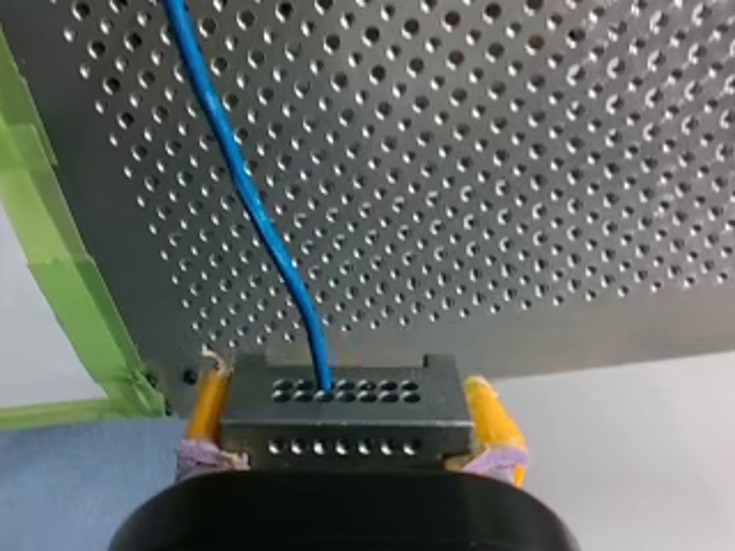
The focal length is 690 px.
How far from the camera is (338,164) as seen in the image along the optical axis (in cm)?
39.8

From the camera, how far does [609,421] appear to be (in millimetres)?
690

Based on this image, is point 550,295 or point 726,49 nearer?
point 726,49

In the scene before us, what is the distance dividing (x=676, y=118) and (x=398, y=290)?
0.186 m

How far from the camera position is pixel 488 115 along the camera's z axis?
38.1 cm

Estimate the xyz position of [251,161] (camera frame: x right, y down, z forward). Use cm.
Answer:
(-6.7, -6.6, 40.0)

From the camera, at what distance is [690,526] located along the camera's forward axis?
79.9cm

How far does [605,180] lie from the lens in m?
0.404

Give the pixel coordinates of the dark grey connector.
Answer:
(343, 441)

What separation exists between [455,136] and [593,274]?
13.3cm

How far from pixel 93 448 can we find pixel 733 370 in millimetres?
573

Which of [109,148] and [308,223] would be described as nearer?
[109,148]

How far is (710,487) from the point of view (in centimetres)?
77.1

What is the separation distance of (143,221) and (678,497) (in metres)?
0.660

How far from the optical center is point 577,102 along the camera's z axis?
1.237 feet

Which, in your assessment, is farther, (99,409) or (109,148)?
(99,409)

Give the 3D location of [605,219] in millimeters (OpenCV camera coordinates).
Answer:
(141, -33, 420)

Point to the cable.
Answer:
(244, 182)

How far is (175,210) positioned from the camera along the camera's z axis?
0.415 meters
